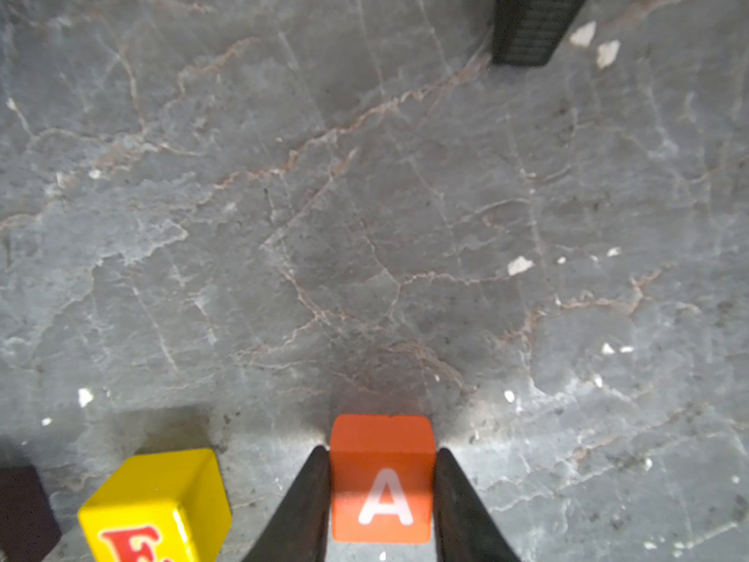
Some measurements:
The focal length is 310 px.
**quick check: the block located at (157,516) left or right of the tool tip**
Left.

